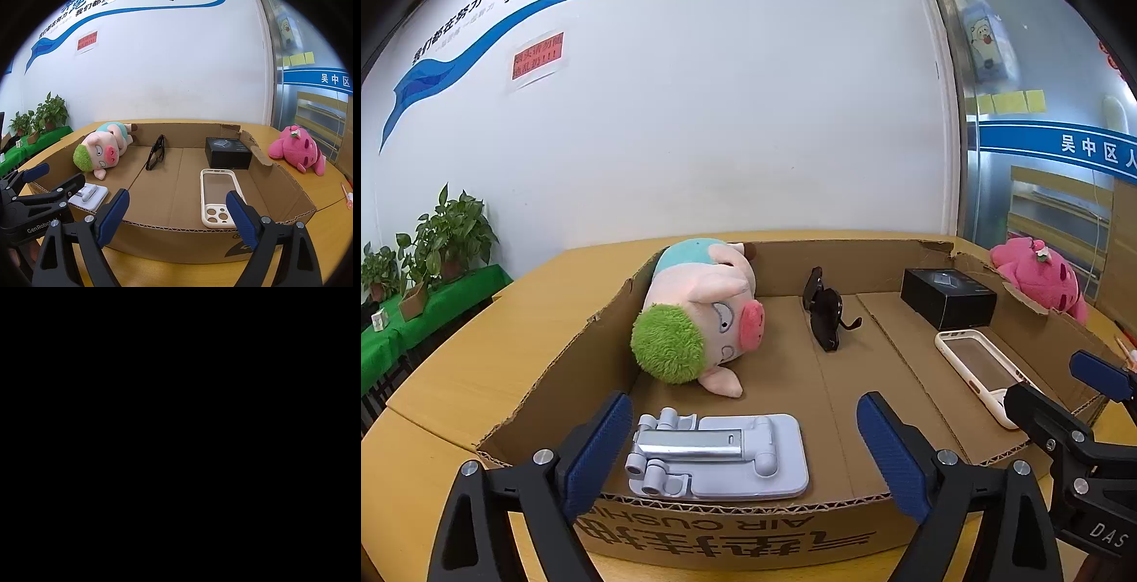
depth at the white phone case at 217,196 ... 22.9 centimeters.
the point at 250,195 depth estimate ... 22.6 centimeters.
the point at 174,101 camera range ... 86.1 centimeters.
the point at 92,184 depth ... 21.6 centimeters.
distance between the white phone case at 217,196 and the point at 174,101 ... 76.6 centimeters.
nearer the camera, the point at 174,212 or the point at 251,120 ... The point at 174,212.
